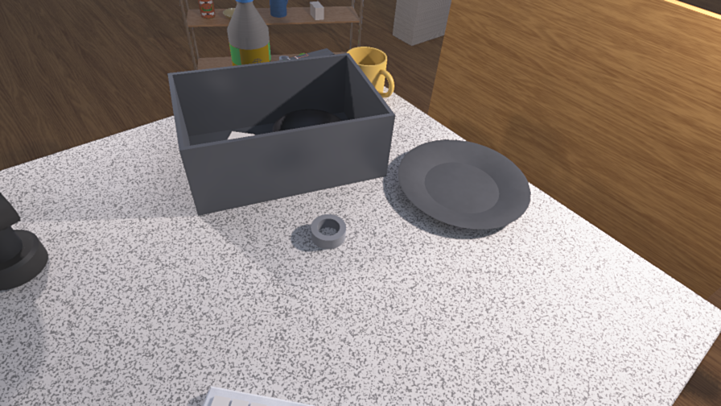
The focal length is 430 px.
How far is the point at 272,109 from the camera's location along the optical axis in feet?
2.543

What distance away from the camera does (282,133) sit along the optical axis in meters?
0.581

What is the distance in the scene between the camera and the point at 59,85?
2007 millimetres

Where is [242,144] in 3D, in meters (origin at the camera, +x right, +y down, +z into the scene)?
(-0.156, -0.077, 0.570)

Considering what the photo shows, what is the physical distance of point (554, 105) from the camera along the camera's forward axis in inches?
40.03

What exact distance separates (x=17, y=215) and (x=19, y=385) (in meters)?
0.184

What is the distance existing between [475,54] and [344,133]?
0.672m

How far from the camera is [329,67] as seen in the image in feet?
2.486

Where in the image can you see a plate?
(464, 184)

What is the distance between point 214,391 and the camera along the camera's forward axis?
44.1 cm

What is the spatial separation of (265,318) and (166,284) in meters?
0.138

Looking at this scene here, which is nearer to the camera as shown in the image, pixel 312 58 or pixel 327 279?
pixel 327 279

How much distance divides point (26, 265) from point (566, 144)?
1.057 meters

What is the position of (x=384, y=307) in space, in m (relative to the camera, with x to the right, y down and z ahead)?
(0.030, 0.131, 0.540)

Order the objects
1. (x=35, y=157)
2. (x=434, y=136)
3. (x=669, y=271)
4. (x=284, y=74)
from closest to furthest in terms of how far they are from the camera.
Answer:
(x=284, y=74) < (x=434, y=136) < (x=669, y=271) < (x=35, y=157)

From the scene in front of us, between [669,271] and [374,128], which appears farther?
[669,271]

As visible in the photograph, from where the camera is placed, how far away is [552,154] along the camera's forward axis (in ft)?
3.531

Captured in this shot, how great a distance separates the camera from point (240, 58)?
750 millimetres
